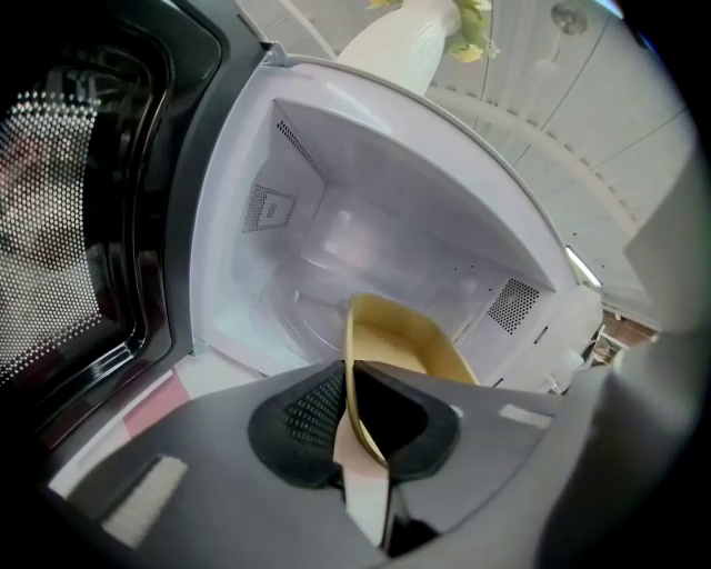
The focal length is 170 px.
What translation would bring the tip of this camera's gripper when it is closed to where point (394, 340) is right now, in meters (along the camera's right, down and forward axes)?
(0.044, 0.017, 0.078)

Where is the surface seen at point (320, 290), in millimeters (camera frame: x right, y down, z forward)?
(-49, 15, 268)

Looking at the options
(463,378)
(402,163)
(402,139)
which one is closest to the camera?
(402,139)

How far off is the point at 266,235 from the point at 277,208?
4.1 centimetres

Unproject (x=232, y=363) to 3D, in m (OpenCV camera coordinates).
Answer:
(-0.120, 0.085, 0.140)

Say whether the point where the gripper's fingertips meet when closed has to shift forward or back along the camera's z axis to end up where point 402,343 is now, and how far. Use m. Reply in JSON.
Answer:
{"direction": "forward", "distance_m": 0.076}

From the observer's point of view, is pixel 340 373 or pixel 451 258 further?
pixel 451 258

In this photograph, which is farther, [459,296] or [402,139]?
[459,296]

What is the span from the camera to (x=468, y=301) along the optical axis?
218mm

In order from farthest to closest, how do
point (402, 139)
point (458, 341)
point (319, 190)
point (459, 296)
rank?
point (319, 190) > point (459, 296) > point (458, 341) > point (402, 139)

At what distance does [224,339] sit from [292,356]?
6.4cm

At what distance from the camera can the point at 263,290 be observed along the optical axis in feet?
0.643

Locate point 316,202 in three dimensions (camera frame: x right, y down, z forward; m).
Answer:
(-0.067, -0.151, 0.303)

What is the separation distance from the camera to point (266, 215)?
0.633 ft

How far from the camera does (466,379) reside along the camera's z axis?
0.419ft

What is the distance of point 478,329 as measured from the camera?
0.600ft

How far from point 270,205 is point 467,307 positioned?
1.002 feet

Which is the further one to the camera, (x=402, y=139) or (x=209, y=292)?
(x=209, y=292)

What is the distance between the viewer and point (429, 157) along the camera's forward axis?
76 millimetres

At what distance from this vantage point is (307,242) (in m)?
0.350

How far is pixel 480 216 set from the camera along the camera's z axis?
0.323 feet

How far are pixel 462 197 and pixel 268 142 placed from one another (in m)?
0.133

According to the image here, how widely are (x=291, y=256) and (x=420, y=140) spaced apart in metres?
0.294

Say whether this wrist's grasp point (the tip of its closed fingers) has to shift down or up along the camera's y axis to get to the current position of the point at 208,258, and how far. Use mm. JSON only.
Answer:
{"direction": "up", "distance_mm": 69}

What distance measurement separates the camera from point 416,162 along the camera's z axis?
0.276 feet

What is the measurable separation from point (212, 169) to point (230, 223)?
39 millimetres

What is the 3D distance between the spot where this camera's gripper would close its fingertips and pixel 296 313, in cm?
10.8
